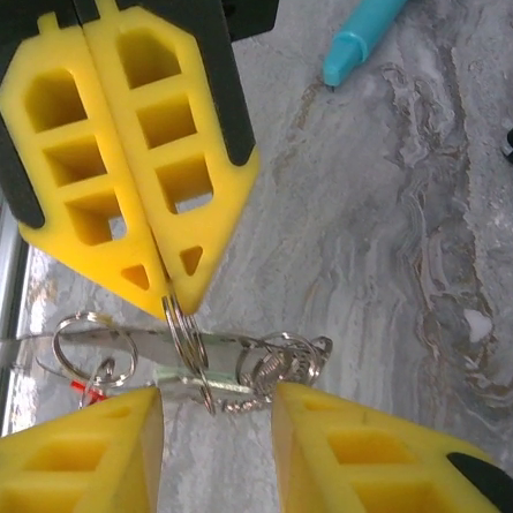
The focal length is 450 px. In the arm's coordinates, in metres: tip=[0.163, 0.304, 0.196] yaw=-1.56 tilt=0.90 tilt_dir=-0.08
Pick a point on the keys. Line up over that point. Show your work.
Keys: pixel (29, 351)
Spot straight below the gripper: (186, 439)
Offset right in the image ≈ -0.093 m
Offset up in the image ≈ 0.049 m
Image right, in the arm's axes = (cos(yaw), sin(yaw)) = (cos(-1.56), sin(-1.56)) = (0.011, -1.000)
Image up, in the arm's axes = (-sin(yaw), cos(yaw)) = (1.000, 0.011)
Move = offset right × image right + offset up × image up = -0.093 × (0.011, -1.000) + 0.049 × (1.000, 0.011) = (0.048, 0.094) m
Target = tip + move = (0.163, 0.304) + (0.048, 0.094) = (0.211, 0.398) m
Distance to move = √(0.048² + 0.094²) = 0.106 m
Already lined up (within 0.02 m)? 0.106 ≥ 0.02, so no
